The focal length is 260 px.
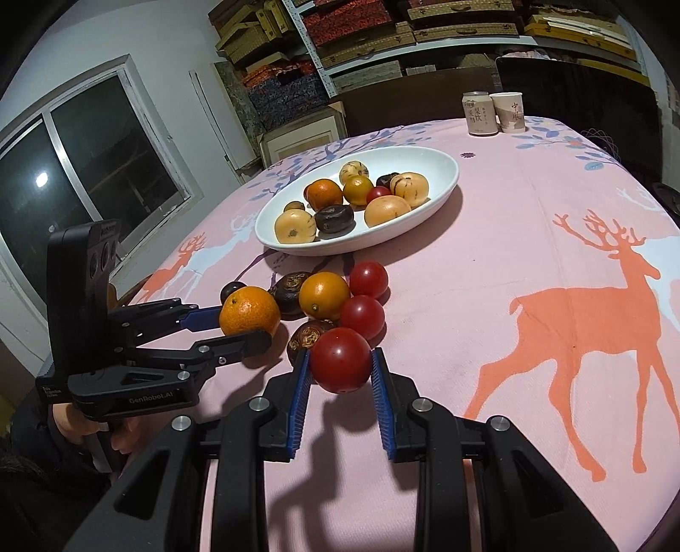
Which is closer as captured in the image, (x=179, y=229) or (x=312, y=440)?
(x=312, y=440)

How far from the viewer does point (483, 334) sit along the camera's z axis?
0.14 m

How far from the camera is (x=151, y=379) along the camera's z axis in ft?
0.35

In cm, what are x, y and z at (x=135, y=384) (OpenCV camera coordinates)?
(-10.4, 4.8, 9.5)

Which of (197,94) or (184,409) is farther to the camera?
(197,94)

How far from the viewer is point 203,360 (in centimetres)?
13.2

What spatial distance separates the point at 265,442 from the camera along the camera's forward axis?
6.3 cm

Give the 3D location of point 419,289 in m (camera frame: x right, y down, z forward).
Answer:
(0.058, 0.000, 0.189)

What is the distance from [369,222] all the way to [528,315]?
15.6 cm

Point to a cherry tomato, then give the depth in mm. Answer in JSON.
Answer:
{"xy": [341, 359], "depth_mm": 107}

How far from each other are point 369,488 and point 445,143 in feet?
1.70

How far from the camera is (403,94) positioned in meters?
1.03

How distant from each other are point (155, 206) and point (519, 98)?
5.449 ft

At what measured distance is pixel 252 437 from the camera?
0.06m

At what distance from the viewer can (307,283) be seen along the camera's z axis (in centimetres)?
18.5

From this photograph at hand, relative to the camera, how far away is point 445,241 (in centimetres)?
21.7

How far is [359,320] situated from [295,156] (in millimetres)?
725

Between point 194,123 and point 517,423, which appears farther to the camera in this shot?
point 194,123
